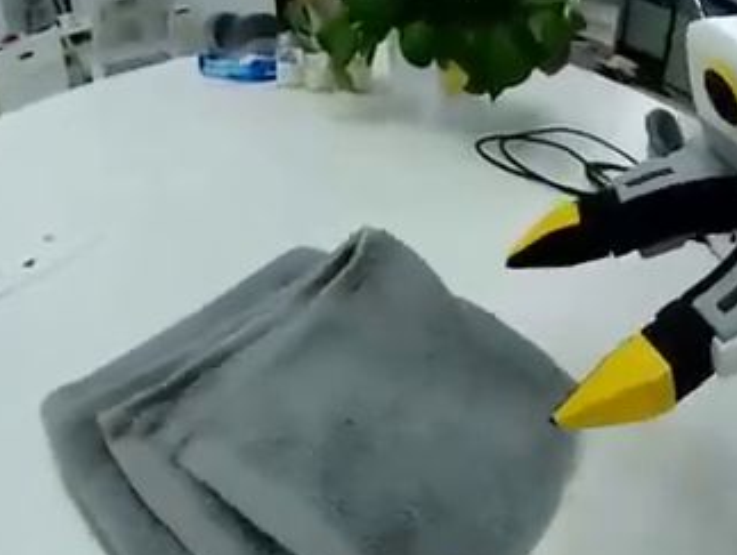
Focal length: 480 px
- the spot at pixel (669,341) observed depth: 15.1 centimeters
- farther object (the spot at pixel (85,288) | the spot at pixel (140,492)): The spot at pixel (85,288)
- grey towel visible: Yes
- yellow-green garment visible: No
